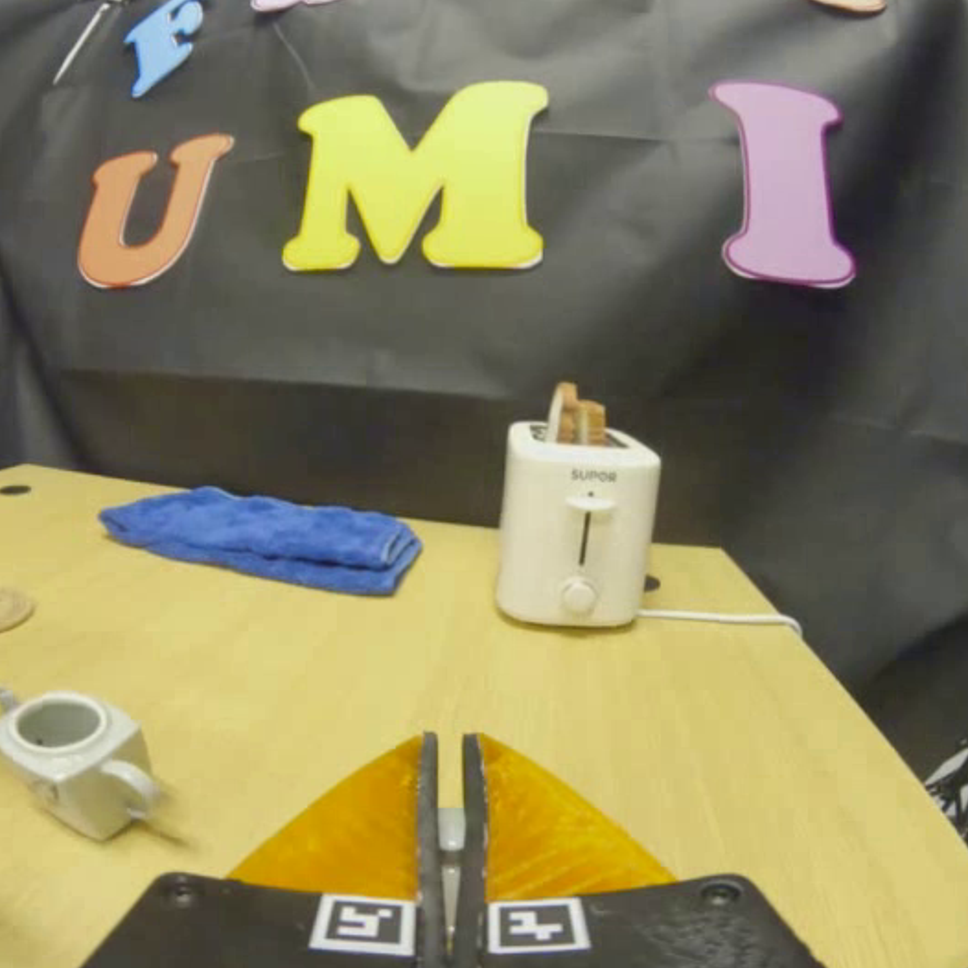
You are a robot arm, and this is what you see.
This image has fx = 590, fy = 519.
> Depth comparison between the white toaster and the blue towel: which is farther?
the blue towel
> Width across the white toaster, please. (in mm)
127 mm
> How far is it from the blue towel @ x=335, y=549 over to the white toaster @ x=580, y=490? (in mm)
262 mm
